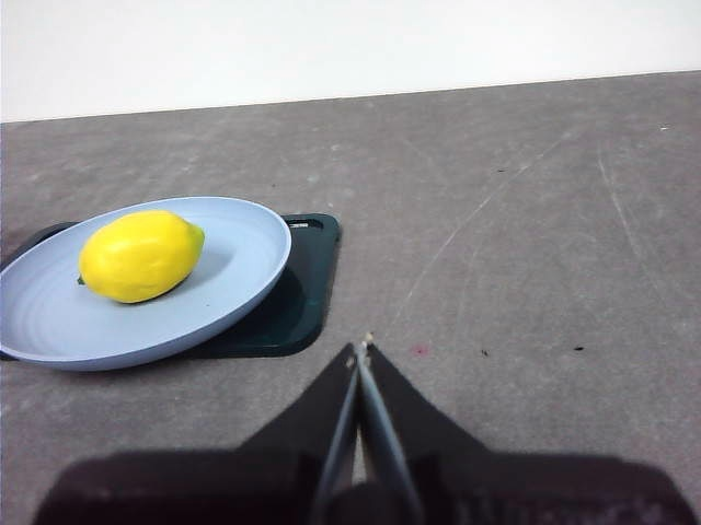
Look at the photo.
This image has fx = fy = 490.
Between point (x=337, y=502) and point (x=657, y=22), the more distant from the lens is point (x=657, y=22).
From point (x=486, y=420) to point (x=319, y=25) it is 604 mm.
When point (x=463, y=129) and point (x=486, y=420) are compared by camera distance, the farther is point (x=463, y=129).
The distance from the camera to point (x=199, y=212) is 413 mm.
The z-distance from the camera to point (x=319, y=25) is 681 mm.
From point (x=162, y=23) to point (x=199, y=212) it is 421 mm.
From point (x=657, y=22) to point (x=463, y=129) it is 330 mm.
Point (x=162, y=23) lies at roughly 686 mm from the camera.
